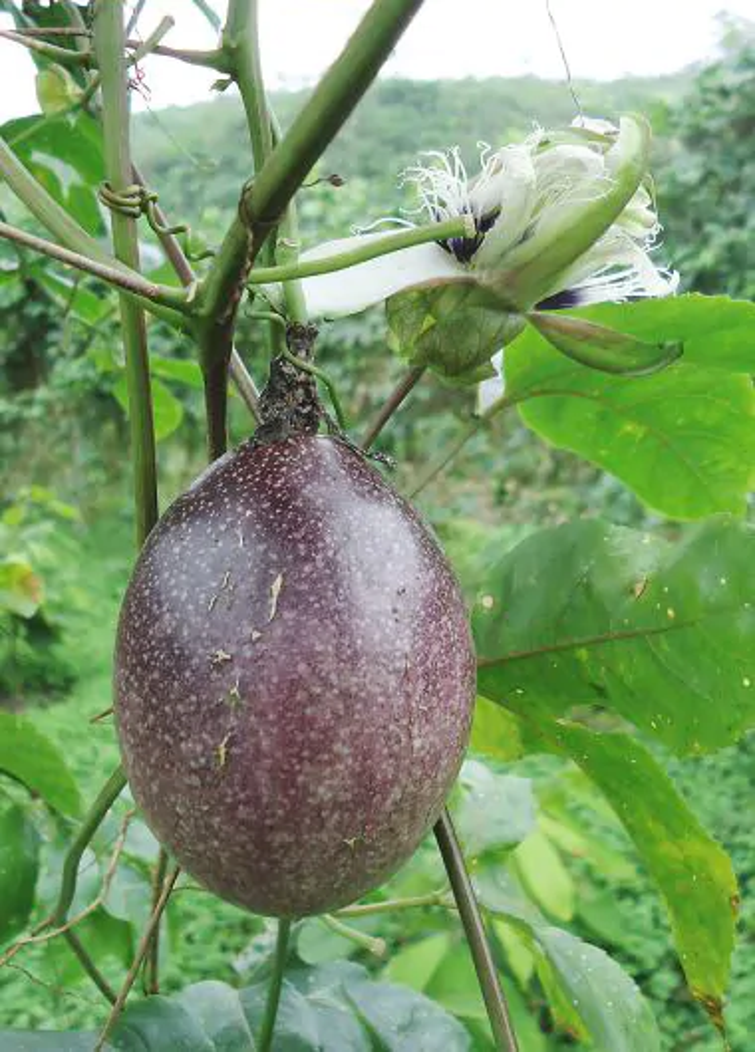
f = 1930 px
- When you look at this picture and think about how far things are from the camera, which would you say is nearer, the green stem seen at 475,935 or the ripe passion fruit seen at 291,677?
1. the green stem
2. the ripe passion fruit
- 2. the ripe passion fruit
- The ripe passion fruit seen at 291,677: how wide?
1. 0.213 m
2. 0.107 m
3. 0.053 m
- 3. 0.053 m
